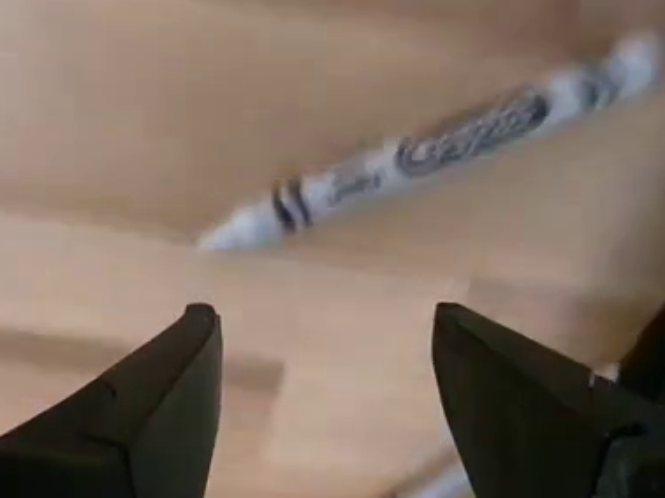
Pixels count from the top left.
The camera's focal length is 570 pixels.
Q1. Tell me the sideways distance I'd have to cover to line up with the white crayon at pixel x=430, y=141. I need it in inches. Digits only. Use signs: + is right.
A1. 0.8

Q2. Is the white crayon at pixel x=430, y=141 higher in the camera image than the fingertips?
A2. yes

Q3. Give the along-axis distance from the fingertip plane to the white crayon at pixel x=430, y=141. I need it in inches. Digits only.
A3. 0.8

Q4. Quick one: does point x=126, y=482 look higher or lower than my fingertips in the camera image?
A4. lower

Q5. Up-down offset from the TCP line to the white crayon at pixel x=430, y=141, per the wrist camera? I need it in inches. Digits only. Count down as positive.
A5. -1.2

